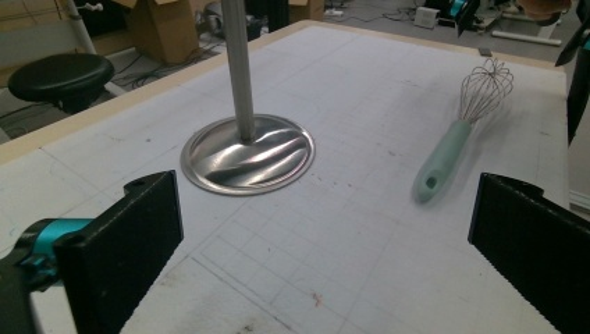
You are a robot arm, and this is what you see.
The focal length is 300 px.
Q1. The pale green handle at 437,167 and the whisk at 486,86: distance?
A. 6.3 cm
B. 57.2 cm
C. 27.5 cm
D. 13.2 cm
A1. C.

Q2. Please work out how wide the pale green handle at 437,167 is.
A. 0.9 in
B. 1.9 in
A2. A.

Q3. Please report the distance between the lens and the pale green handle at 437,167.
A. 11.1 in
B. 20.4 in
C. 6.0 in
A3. A.

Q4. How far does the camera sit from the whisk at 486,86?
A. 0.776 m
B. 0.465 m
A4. B.

